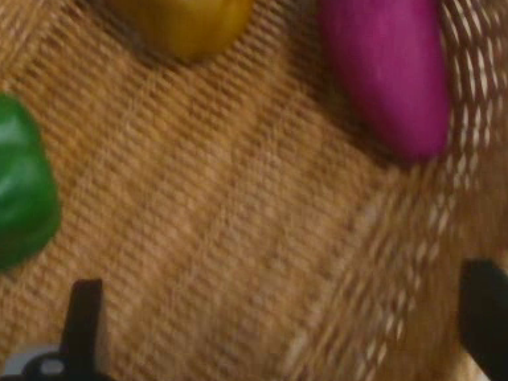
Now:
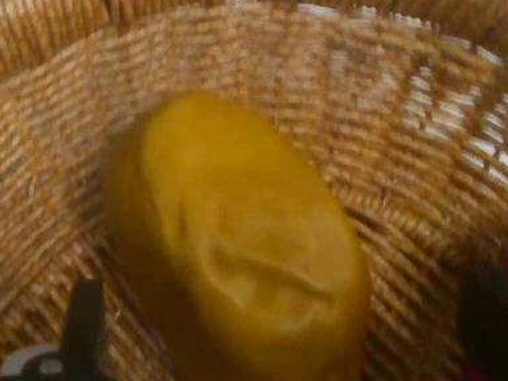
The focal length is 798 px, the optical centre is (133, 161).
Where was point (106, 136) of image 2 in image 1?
out of view
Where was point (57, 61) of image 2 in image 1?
out of view
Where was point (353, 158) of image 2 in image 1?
out of view
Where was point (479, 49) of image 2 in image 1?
out of view
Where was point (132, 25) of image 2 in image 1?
out of view
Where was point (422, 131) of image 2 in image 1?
out of view
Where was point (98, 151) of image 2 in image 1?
out of view
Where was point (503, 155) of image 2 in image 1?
out of view
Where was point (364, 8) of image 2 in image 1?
out of view
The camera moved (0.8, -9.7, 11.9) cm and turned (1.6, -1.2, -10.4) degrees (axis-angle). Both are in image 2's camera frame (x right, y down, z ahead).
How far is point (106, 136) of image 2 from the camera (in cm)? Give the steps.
Same point in image 1: out of view, so can't triangulate
Estimated depth ≈ 24.7 cm
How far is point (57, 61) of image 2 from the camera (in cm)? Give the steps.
Same point in image 1: out of view, so can't triangulate
Estimated depth ≈ 23.1 cm
